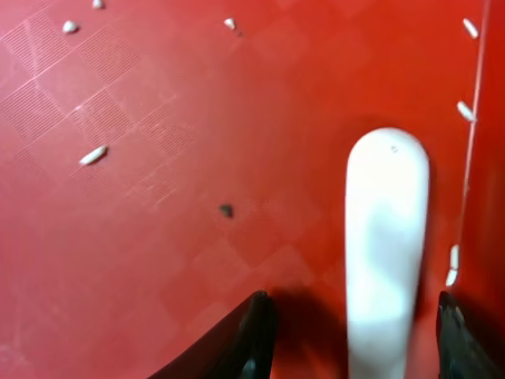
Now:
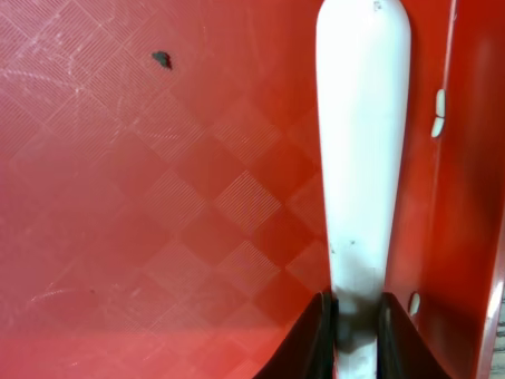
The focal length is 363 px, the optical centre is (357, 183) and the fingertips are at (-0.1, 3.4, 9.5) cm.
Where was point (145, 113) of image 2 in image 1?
[205, 253]
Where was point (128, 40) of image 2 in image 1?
[204, 194]
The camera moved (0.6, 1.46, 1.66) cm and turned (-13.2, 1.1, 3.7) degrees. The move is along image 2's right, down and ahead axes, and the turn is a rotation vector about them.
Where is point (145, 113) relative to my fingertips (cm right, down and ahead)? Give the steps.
Match in image 1: (205, 253)
Lens distortion: small
Without the rotation = (205, 253) rotated by (13.2, -1.1, -3.7) degrees = (202, 179)
Disparity in y = 179 - 113 = 66 px
Pixels from centre = 179 - 183 = -4 px
Depth = (focal length × move down - pixels from centre × move ahead) / disparity = (363 × 1.46 - (-4) × 1.66) / 66 = (529.98 - (-6.64)) / 66 = 536.62 / 66 = 8.1 cm
Right of the camera = (x - centre x) × depth / focal length = (145 - 357) × 8.1 / 363 = -4.7 cm
Down from the camera = (y - centre y) × depth / focal length = (113 - 183) × 8.1 / 363 = -1.6 cm
Offset = (right, down, depth) - fingertips = (-4.7, -1.6, 8.1) - (-0.1, 3.4, 9.5) = (-4.6, -5.0, -1.4) cm
Between the fingers? no
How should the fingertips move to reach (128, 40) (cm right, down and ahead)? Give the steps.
Match in image 1: (204, 194)
Lens distortion: small
Without the rotation = (204, 194) rotated by (13.2, -1.1, -3.7) degrees = (191, 120)
Disparity in y = 120 - 40 = 80 px
Pixels from centre = 120 - 183 = -63 px
Depth = (focal length × move down - pixels from centre × move ahead) / disparity = (363 × 1.46 - (-63) × 1.66) / 80 = (529.98 - (-104.58)) / 80 = 634.56 / 80 = 7.9 cm
Right of the camera = (x - centre x) × depth / focal length = (128 - 357) × 7.9 / 363 = -5.0 cm
Down from the camera = (y - centre y) × depth / focal length = (40 - 183) × 7.9 / 363 = -3.1 cm
Offset = (right, down, depth) - fingertips = (-5.0, -3.1, 7.9) - (-0.1, 3.4, 9.5) = (-4.9, -6.5, -1.6) cm
Between the fingers? no
